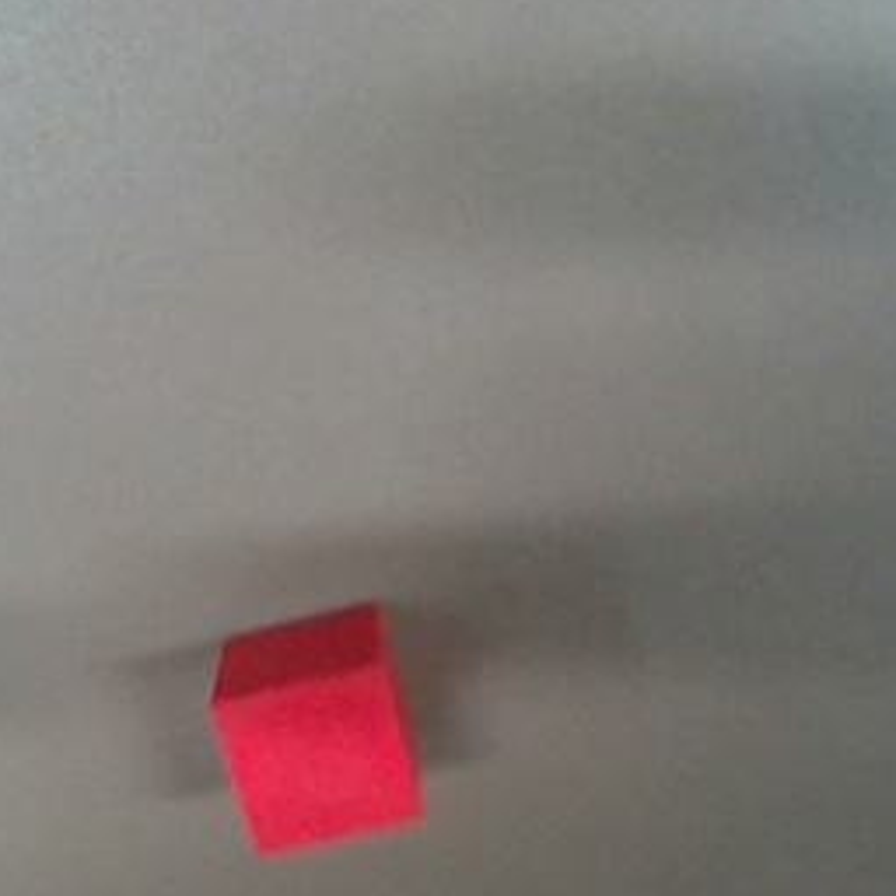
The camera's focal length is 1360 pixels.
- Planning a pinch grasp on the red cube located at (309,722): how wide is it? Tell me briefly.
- roughly 3.5 centimeters
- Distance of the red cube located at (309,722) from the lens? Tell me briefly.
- Roughly 25.7 centimeters from the viewpoint.
